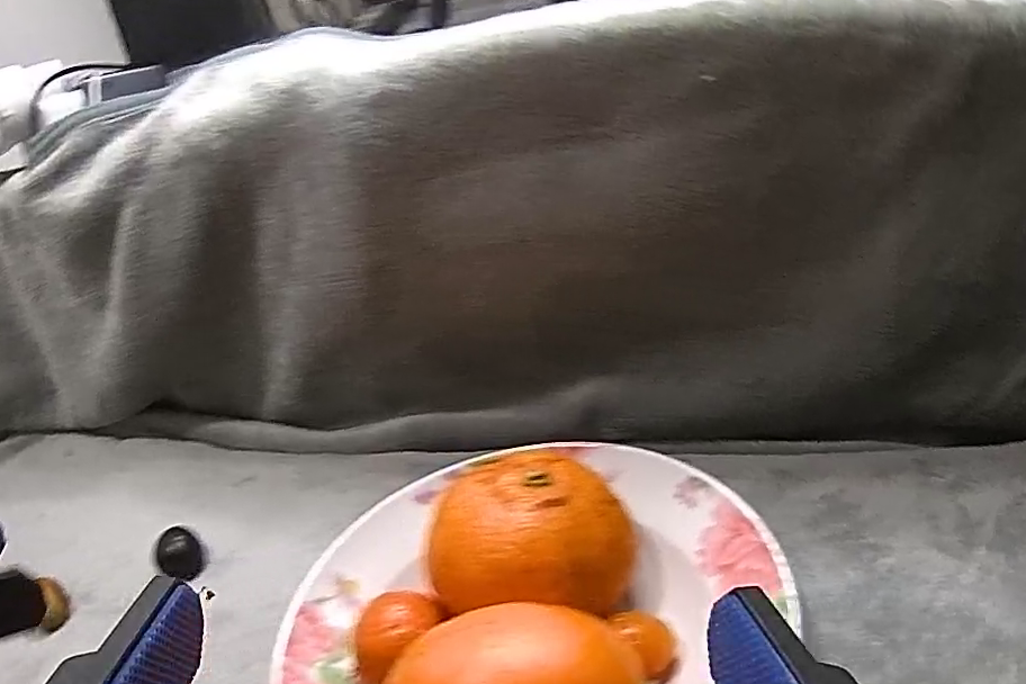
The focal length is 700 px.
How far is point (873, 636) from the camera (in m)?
0.20
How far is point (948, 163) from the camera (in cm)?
19.8
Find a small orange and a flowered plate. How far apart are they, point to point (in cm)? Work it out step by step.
Small orange: at (398, 617), depth ≈ 22.2 cm
Flowered plate: at (704, 546), depth ≈ 23.6 cm
Gap across the image ≈ 11.1 cm
Depth gap = 23.6 − 22.2 = 1.4 cm
Straight-line distance = √(gap across the image² + depth gap²) = √(11.1² + 1.4²) = 11.2 cm
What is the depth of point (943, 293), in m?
0.23
